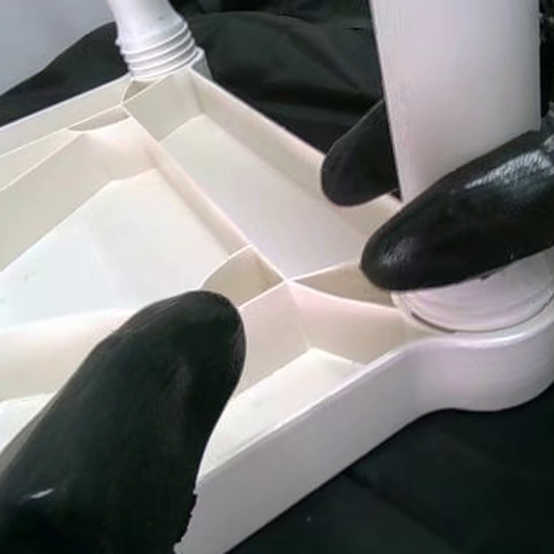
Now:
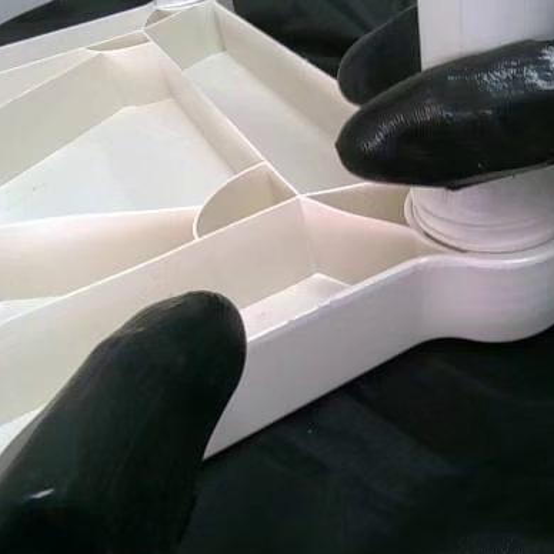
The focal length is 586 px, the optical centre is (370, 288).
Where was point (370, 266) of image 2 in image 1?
[361, 345]
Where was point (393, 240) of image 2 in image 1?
[382, 323]
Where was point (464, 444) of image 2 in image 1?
[469, 522]
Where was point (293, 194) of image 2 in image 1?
[280, 279]
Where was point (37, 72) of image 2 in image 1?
[23, 157]
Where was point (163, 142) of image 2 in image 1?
[151, 216]
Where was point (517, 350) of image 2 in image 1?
[514, 417]
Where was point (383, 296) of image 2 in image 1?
[375, 383]
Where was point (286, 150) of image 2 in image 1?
[272, 218]
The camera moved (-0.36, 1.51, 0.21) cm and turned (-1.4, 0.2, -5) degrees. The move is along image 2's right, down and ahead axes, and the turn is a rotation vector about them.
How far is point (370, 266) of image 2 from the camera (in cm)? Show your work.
In image 1: (361, 345)
Lens distortion: small
Corrected for the turn = (361, 345) rotated by (1.4, -0.2, 5) degrees = (355, 330)
Disparity in y = 330 - 266 = 64 px
Pixels from centre = 330 - 288 = 42 px
Depth = (focal length * move down - pixels from centre * move ahead) / disparity = (586 * 1.51 - 42 * 0.21) / 64 = (884.86 - 8.82) / 64 = 876.04 / 64 = 13.7 cm
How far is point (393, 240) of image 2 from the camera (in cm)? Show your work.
In image 1: (382, 323)
Lens distortion: small
Corrected for the turn = (382, 323) rotated by (1.4, -0.2, 5) degrees = (377, 309)
Disparity in y = 309 - 240 = 69 px
Pixels from centre = 309 - 288 = 21 px
Depth = (focal length * move down - pixels from centre * move ahead) / disparity = (586 * 1.51 - 21 * 0.21) / 69 = (884.86 - 4.41) / 69 = 880.45 / 69 = 12.8 cm
